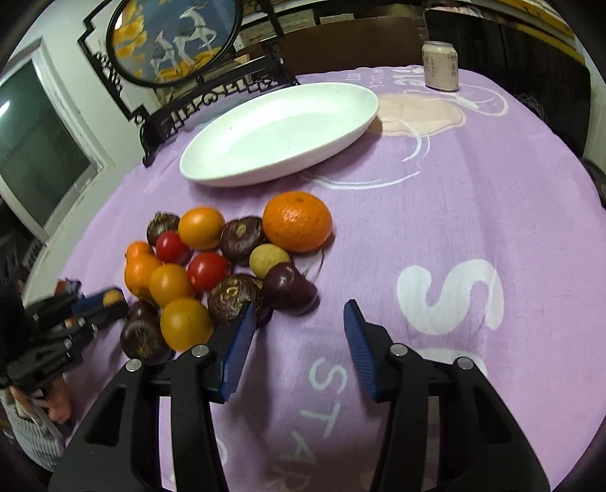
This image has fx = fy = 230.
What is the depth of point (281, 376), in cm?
11.6
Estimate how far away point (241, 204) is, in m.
0.216
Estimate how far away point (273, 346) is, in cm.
12.8
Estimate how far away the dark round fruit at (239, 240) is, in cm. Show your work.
Physical span ≈ 3.8 cm
Edge pixels: (227, 258), (257, 216)
Span in the image = √((257 - 227)² + (258 - 216)²) = 52 px
Distance = focal length × physical span / span in the image = 230 × 3.8 / 52 = 16.8 cm
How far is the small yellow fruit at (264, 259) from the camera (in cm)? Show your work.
Physical span ≈ 2.4 cm
Edge pixels: (250, 269), (282, 248)
Span in the image = √((282 - 250)² + (269 - 248)²) = 38 px
Distance = focal length × physical span / span in the image = 230 × 2.4 / 38 = 14.5 cm
